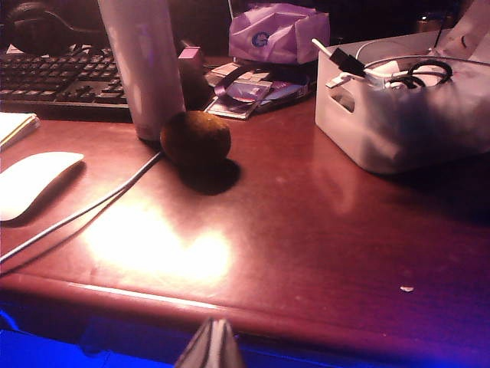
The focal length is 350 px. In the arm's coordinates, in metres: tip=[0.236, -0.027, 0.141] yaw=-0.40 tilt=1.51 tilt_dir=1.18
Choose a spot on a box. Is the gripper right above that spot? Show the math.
Box: pixel (398, 130)
Going straight down, the gripper lands: below the image
Gap right in the image ~ 0.132 m
Gap up in the image ~ 0.225 m
Image right, in the arm's axes = (cos(yaw), sin(yaw)) = (cos(-0.40), sin(-0.40)) = (0.921, -0.389)
Image up, in the arm's axes = (-sin(yaw), cos(yaw)) = (0.389, 0.921)
Move = gap right * image right + gap up * image up = 0.132 * (0.921, -0.389) + 0.225 * (0.389, 0.921) = (0.209, 0.156) m
New position = tip + move = (0.236, -0.027) + (0.209, 0.156) = (0.445, 0.129) m
Length of the move = sqrt(0.209**2 + 0.156**2) = 0.261 m
Lined up (within 0.02 m)? 0.261 >= 0.02, so no
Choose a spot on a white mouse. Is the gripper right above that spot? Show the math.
White mouse: pixel (31, 180)
Going straight down, the gripper lands: below the image
Gap right in the image ~ -0.211 m
Gap up in the image ~ 0.221 m
Image right, in the arm's axes = (cos(yaw), sin(yaw)) = (cos(-0.40), sin(-0.40)) = (0.921, -0.389)
Image up, in the arm's axes = (-sin(yaw), cos(yaw)) = (0.389, 0.921)
Move = gap right * image right + gap up * image up = -0.211 * (0.921, -0.389) + 0.221 * (0.389, 0.921) = (-0.108, 0.286) m
New position = tip + move = (0.236, -0.027) + (-0.108, 0.286) = (0.128, 0.259) m
Length of the move = sqrt((-0.108)**2 + 0.286**2) = 0.306 m
Lined up (within 0.02 m)? 0.306 >= 0.02, so no
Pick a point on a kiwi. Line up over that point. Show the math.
Kiwi: pixel (196, 139)
Going straight down, the gripper lands: below the image
Gap right in the image ~ -0.051 m
Gap up in the image ~ 0.243 m
Image right, in the arm's axes = (cos(yaw), sin(yaw)) = (cos(-0.40), sin(-0.40)) = (0.921, -0.389)
Image up, in the arm's axes = (-sin(yaw), cos(yaw)) = (0.389, 0.921)
Move = gap right * image right + gap up * image up = -0.051 * (0.921, -0.389) + 0.243 * (0.389, 0.921) = (0.048, 0.244) m
New position = tip + move = (0.236, -0.027) + (0.048, 0.244) = (0.284, 0.217) m
Length of the move = sqrt(0.048**2 + 0.244**2) = 0.249 m
Already lined up (within 0.02 m)? 0.249 >= 0.02, so no
